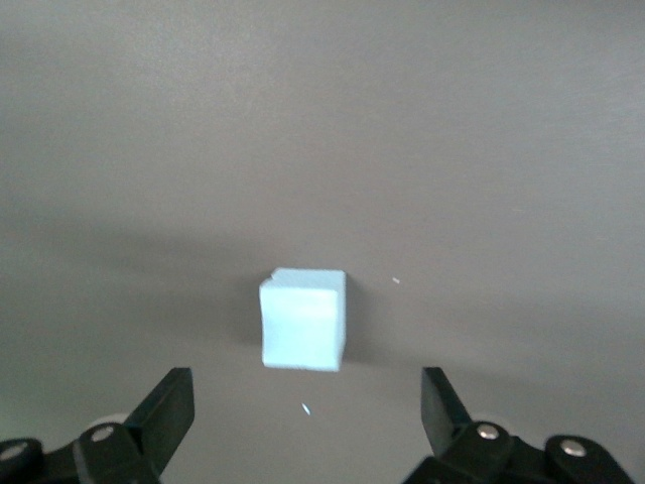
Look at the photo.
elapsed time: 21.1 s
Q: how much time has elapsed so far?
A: The elapsed time is 21.1 s.
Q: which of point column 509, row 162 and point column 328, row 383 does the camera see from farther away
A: point column 328, row 383
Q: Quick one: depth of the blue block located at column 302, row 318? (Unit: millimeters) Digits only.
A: 274
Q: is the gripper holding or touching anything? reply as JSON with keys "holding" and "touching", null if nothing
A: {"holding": null, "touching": null}
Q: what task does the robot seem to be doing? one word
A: Grasping
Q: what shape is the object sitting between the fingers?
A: It's roughly a cube.
